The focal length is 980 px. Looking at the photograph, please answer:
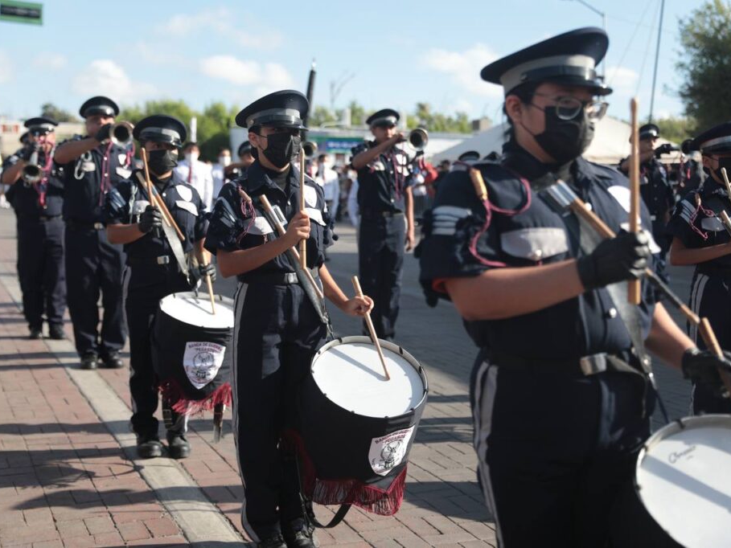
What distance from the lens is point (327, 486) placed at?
425 cm

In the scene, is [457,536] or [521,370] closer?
[521,370]

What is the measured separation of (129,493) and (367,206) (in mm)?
4962

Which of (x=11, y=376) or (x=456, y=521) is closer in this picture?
(x=456, y=521)

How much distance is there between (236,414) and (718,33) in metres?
33.4

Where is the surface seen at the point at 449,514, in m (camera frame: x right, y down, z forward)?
(0.44, 1.27, 5.16)

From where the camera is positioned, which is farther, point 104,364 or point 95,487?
point 104,364

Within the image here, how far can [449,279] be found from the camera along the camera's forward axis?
2.83 metres

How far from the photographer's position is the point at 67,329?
435 inches

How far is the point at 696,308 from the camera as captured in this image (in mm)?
6062

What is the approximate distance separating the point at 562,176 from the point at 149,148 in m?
4.12

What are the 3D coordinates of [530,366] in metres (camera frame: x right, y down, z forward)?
(0.48, 0.27, 2.83)

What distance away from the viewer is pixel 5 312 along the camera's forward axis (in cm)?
1242

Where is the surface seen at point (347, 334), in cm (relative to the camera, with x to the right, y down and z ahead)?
(-20, 67, 1075)

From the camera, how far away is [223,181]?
20.4m

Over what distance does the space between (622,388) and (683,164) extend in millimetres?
12652

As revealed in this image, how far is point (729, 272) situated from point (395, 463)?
2832mm

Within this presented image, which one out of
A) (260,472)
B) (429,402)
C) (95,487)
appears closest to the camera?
(260,472)

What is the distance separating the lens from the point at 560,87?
9.46 ft

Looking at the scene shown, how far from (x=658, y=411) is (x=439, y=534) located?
10.4 ft

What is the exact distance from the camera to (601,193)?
301 centimetres

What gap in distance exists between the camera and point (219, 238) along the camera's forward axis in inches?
178

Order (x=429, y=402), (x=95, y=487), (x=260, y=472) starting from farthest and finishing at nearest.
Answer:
(x=429, y=402), (x=95, y=487), (x=260, y=472)
